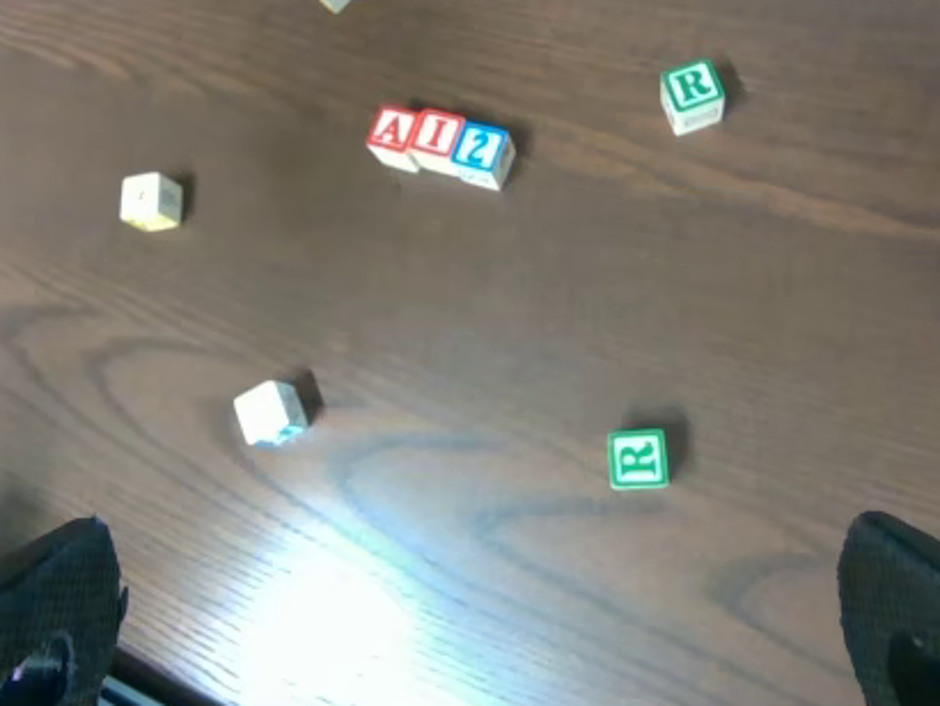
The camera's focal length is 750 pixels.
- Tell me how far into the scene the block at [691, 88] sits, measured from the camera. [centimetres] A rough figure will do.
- ~44cm.
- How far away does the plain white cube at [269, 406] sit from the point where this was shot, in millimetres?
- ~459mm.
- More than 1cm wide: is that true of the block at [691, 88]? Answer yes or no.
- Yes.
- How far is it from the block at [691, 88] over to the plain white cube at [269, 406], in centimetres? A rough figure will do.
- ~32cm.
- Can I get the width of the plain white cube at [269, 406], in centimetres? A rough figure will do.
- ~4cm.
